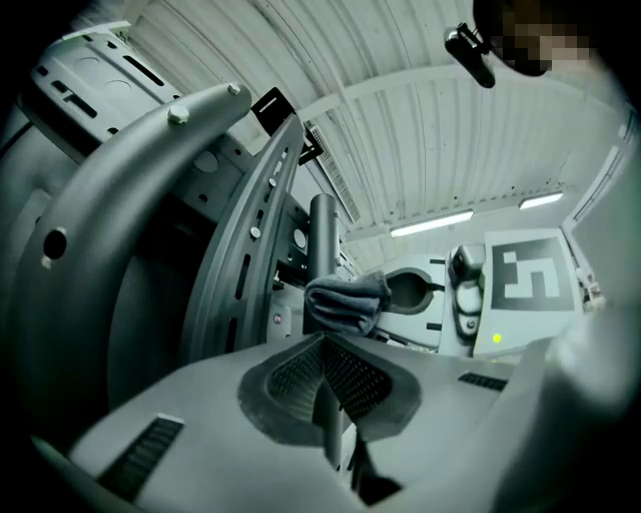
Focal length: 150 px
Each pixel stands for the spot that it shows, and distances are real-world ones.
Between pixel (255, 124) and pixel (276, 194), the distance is 1606 mm.
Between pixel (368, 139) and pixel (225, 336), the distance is 1749 mm.
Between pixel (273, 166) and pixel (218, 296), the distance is 195 mm.
